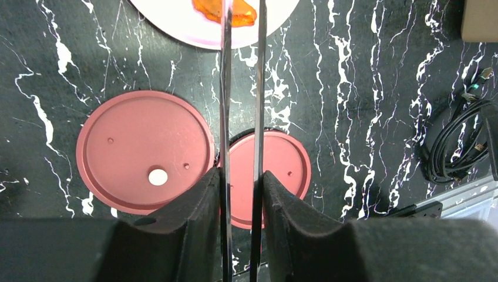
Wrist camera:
Q1. how far do the fingers have to go forward to get to the food at pixel 242,16
[A] 19 centimetres
[B] 10 centimetres
[C] 5 centimetres
[D] 3 centimetres
A1. A

Q2. Within 2 centimetres, is the end effector aimed at the food at pixel 242,16?
[A] Yes
[B] No
A2. A

